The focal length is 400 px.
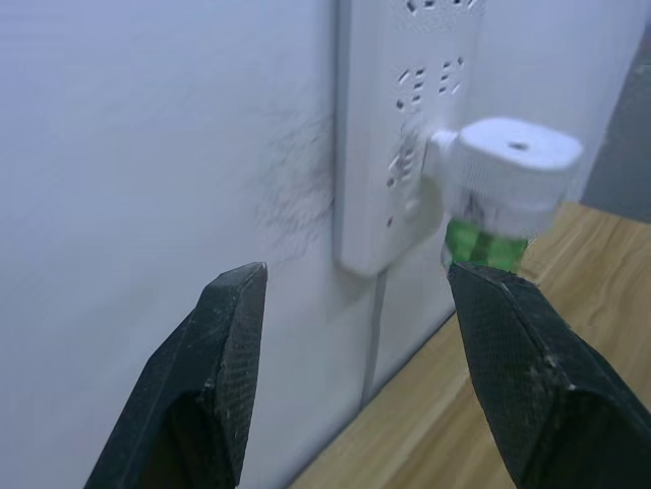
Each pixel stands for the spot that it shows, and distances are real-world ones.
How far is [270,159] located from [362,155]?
0.047m

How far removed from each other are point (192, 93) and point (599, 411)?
0.146 m

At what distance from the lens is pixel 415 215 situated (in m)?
0.254

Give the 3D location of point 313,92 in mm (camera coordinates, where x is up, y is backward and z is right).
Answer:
(71, -188, -7)

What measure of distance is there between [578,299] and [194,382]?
50.3 cm

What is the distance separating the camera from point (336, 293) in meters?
0.264

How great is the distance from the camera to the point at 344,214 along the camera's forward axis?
21.6 centimetres

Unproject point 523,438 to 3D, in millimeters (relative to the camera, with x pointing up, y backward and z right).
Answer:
(-32, -65, 32)

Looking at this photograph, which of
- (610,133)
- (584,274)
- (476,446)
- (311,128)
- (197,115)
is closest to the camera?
(197,115)

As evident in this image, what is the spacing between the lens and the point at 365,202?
21.5 centimetres

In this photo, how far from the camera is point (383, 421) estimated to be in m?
0.348

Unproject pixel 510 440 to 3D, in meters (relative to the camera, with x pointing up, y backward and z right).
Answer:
(-0.035, -0.070, 0.032)

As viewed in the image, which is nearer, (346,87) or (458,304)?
(458,304)

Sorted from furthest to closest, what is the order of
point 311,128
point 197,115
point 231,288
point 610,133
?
point 610,133, point 311,128, point 197,115, point 231,288

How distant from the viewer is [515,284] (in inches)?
3.08

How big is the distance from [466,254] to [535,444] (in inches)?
6.22

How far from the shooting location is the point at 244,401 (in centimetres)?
7.4

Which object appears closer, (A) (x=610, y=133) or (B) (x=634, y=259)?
(B) (x=634, y=259)

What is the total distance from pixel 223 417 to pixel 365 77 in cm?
15.6

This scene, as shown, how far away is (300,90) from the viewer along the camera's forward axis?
0.182 m

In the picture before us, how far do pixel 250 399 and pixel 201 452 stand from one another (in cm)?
1.6

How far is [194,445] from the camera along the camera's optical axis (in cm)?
6.1
